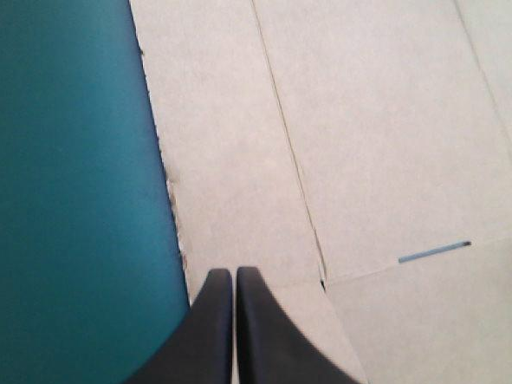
The gap from the gripper tips to the teal-green cover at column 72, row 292 is around 21.5 cm.
